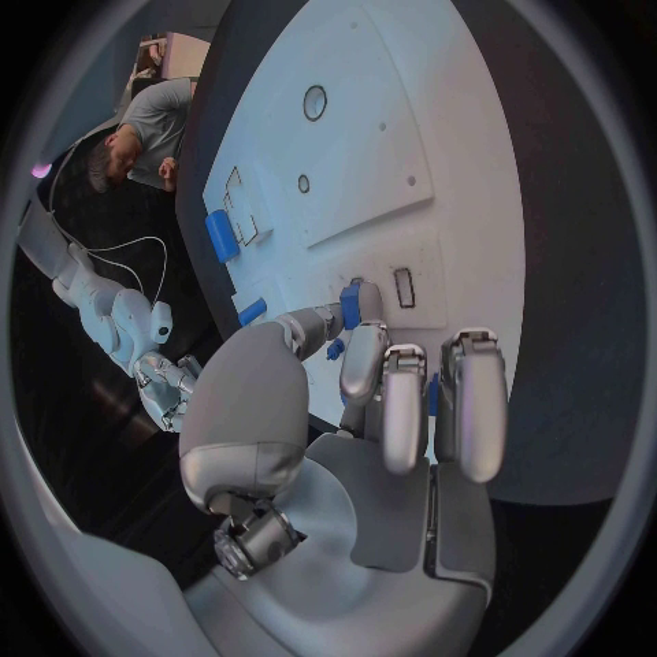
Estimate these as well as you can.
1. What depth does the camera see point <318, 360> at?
24.9 cm
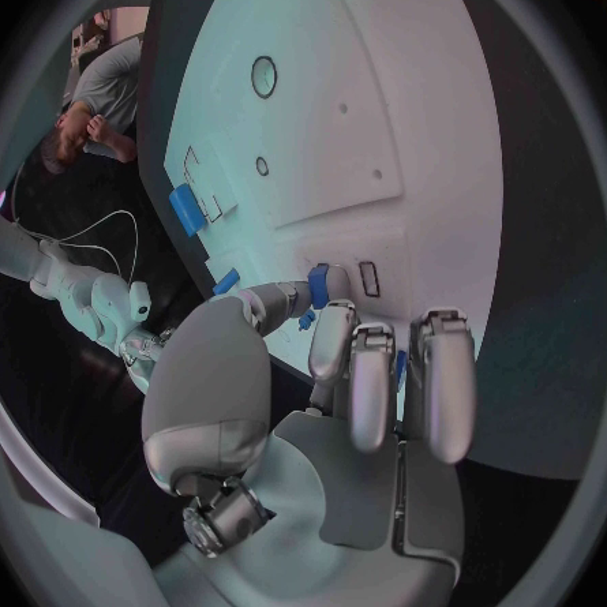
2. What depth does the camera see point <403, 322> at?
13.1 cm
